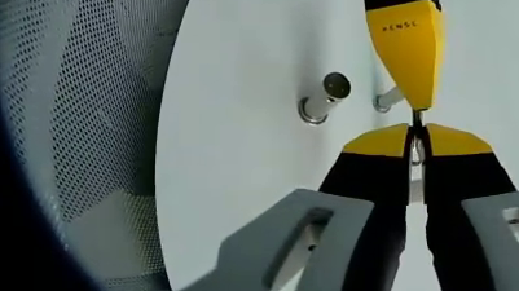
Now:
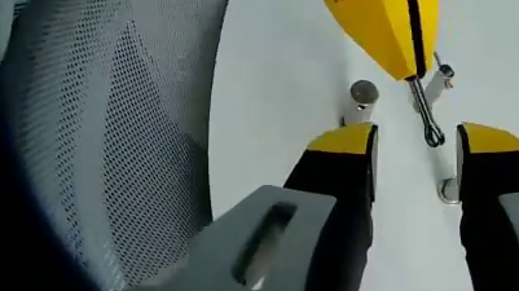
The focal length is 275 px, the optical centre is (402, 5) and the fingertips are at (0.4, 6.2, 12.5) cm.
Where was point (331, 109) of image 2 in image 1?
[292, 91]
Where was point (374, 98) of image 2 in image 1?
[345, 94]
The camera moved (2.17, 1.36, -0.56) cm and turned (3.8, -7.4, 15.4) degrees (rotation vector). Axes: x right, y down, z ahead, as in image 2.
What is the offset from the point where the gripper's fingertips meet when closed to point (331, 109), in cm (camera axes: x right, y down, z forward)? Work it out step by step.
In image 1: (292, 91)
Lens distortion: too large to triangulate
Depth by eye ≈ 22.4 cm
Right of the camera ≈ -6.2 cm
Down from the camera ≈ 9.2 cm
Offset = (right, down, depth) − fingertips = (-6.2, 9.2, 22.4) − (0.4, 6.2, 12.5) = (-6.6, 3.0, 9.9) cm
Between the fingers? no
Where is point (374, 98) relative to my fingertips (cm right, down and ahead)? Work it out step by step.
In image 1: (345, 94)
Lens distortion: small
Without the rotation = (345, 94) rotated by (-3.8, 7.4, -15.4) degrees = (408, 121)
Shift in x = 408 − 374 = 34 px
Pixels from centre = 408 − 402 = 6 px
Depth = (focal length × move right − pixels from centre × move ahead) / shift = (275 × 2.17 − 6 × (-0.56)) / 34 = (596.75 − (-3.36)) / 34 = 600.11 / 34 = 17.7 cm
Right of the camera ≈ -1.9 cm
Down from the camera ≈ 6.3 cm
Offset = (right, down, depth) − fingertips = (-1.9, 6.3, 17.7) − (0.4, 6.2, 12.5) = (-2.3, 0.1, 5.2) cm
Between the fingers? no
